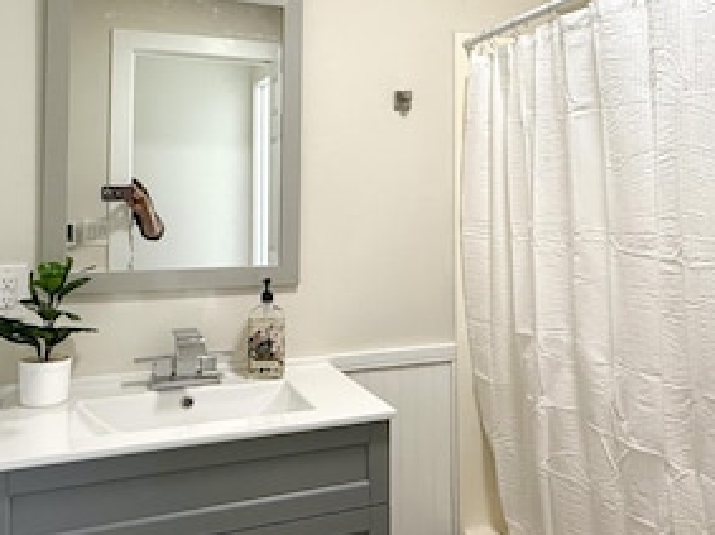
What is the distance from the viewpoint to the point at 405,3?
79.0 inches

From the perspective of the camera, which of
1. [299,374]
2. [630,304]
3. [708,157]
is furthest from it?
[299,374]

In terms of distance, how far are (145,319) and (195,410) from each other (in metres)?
0.27

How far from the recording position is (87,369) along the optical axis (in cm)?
180

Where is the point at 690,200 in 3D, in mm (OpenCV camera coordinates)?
(663, -136, 1323)

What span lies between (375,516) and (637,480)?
584 mm

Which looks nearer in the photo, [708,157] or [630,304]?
[708,157]

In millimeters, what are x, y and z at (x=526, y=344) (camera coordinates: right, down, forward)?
(471, 199, 1912)

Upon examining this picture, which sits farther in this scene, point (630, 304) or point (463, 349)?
point (463, 349)

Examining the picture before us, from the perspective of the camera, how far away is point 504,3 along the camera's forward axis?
2121mm

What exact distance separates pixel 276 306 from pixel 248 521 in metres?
0.58

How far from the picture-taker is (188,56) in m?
1.81

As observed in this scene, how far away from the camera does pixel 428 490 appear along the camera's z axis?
85.6 inches

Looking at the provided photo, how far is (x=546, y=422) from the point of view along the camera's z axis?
6.08 ft

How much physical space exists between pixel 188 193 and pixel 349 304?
1.81ft

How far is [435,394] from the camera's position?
2165 mm

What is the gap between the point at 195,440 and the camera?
1437 mm

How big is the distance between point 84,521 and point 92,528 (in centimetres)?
2

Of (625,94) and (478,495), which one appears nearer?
(625,94)

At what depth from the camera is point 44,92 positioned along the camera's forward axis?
169 cm

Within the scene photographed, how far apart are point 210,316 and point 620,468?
42.3 inches

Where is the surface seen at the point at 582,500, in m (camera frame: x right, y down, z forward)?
(0.56, 0.56, 1.77)

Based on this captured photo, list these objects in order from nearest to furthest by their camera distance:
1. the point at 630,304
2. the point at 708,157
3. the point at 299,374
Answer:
the point at 708,157 < the point at 630,304 < the point at 299,374
